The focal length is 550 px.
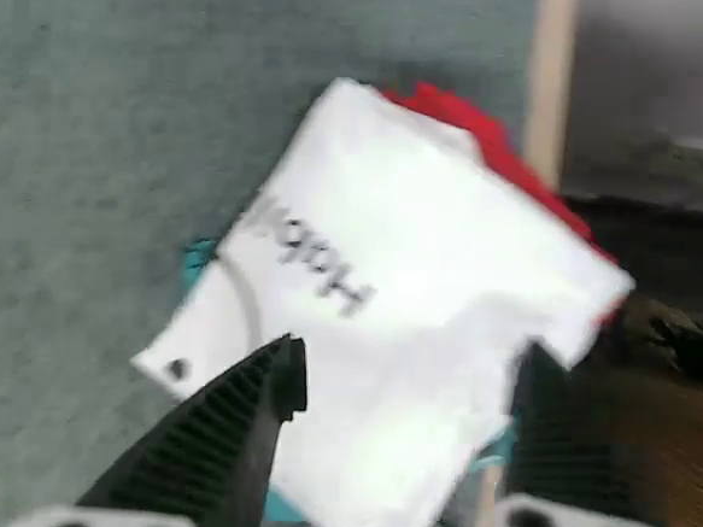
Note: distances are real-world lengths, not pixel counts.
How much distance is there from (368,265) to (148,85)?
16.5 centimetres

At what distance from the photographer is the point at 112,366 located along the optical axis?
1.006ft

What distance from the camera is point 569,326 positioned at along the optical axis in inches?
9.61

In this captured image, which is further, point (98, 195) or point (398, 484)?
point (98, 195)

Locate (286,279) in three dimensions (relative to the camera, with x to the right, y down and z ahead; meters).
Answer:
(-0.030, 0.007, 0.249)

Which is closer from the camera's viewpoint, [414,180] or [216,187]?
[414,180]

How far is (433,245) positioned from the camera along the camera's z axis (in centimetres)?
24.1

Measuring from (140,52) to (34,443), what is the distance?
231mm

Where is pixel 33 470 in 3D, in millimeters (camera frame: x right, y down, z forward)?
(-185, 121, 313)

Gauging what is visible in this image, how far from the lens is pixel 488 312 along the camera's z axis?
0.792 feet

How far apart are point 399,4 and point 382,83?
0.041 metres

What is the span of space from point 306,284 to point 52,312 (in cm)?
16.4

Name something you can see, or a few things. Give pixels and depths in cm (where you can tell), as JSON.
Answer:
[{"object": "red shirt", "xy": [461, 118]}, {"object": "white shirt", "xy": [412, 308], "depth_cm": 24.3}, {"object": "pale wooden strip", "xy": [554, 78], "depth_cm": 28.7}, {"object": "teal shirt", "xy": [201, 256]}]

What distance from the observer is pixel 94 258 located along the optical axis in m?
0.306

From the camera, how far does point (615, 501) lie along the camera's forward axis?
0.080m

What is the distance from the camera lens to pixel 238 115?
29.6 centimetres

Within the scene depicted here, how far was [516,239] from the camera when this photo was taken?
0.786 ft
